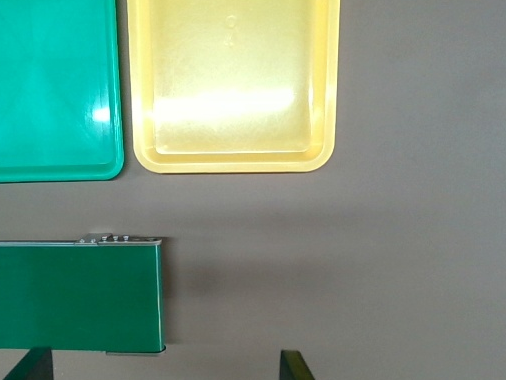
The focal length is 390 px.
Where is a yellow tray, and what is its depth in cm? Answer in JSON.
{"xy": [234, 54], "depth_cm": 51.8}
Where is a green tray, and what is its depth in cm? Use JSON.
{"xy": [27, 46], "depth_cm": 53.9}
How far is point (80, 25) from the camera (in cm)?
52.8
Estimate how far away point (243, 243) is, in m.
0.56
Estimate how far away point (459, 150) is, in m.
0.51
